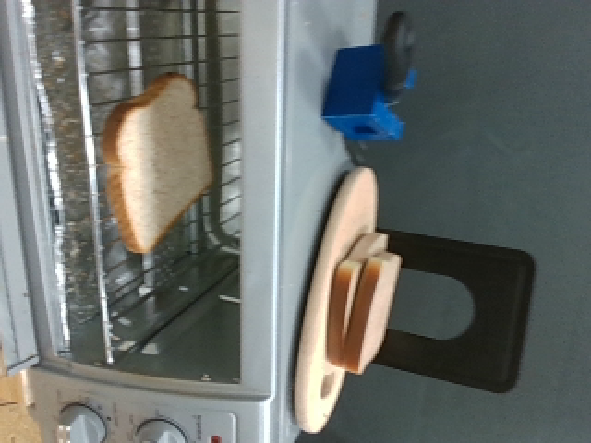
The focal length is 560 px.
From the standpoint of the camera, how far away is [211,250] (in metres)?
0.587

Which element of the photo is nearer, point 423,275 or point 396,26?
point 396,26

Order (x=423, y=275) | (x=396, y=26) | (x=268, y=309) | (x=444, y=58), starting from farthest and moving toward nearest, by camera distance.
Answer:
1. (x=423, y=275)
2. (x=444, y=58)
3. (x=268, y=309)
4. (x=396, y=26)

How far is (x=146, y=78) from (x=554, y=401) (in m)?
0.560

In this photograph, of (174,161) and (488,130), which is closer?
(174,161)

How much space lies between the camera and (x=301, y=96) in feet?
1.116

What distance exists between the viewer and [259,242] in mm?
347

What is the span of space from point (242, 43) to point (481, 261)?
0.931 feet

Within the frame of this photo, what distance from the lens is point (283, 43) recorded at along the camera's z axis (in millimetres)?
308

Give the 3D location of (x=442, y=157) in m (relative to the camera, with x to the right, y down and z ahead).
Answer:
(0.151, -0.067, 0.619)

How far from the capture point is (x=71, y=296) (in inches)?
16.56

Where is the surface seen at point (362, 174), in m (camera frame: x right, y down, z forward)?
(0.045, -0.034, 0.434)

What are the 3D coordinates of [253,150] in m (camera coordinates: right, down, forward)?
(-0.029, -0.040, 0.327)

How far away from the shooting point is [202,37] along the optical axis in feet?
1.739

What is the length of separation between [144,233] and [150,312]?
11.4cm

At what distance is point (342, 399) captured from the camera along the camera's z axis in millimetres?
753

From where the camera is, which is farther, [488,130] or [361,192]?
[488,130]

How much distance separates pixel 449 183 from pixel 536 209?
9.3cm

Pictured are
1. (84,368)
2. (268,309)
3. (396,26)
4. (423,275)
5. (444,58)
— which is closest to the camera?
(396,26)

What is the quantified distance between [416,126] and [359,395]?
1.176 feet

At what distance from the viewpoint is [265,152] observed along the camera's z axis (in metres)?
0.327

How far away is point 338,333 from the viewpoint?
0.402m

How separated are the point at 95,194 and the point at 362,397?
500 millimetres
